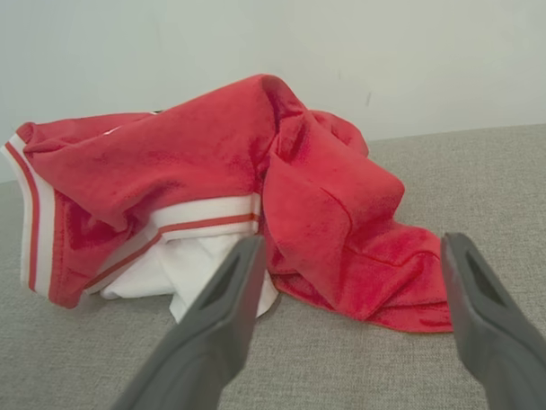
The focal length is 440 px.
Of the surface at (179, 399) and the surface at (361, 368), the one farther from the camera is the surface at (361, 368).
The direct distance between the surface at (80, 84) and the surface at (332, 328) works out to 0.63m.
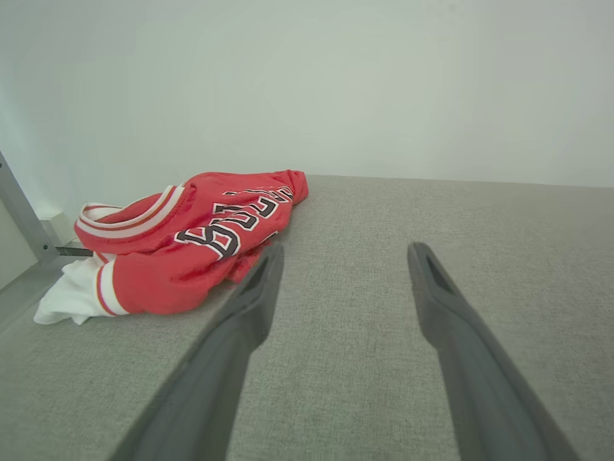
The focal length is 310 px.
Of the surface at (472, 370) and the surface at (600, 134), the one farther from the camera is the surface at (600, 134).
The direct distance between the surface at (554, 17) and the surface at (412, 136) works out to 0.29m.
